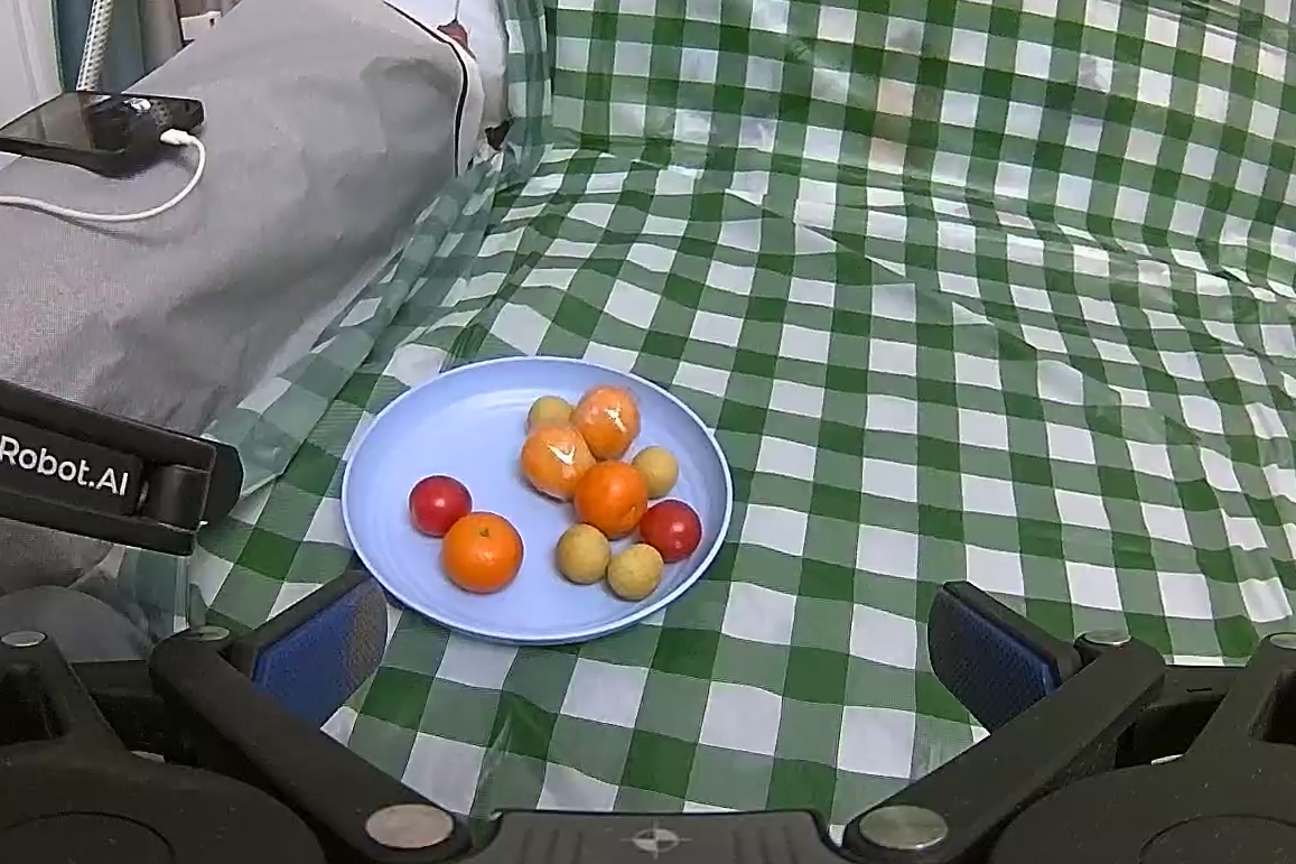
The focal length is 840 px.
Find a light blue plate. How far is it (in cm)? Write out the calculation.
Location: (431, 444)
Edge pixels: (341, 500), (734, 500)
Apparent size = 734 − 341 = 393 px
True size ≈ 19.9 cm
Depth = focal length × true size / apparent size = 840 × 19.9 / 393 = 42.5 cm
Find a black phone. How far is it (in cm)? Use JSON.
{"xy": [101, 130], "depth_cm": 39.7}
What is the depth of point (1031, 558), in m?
0.42
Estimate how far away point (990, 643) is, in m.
0.11
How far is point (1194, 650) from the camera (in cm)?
36.9
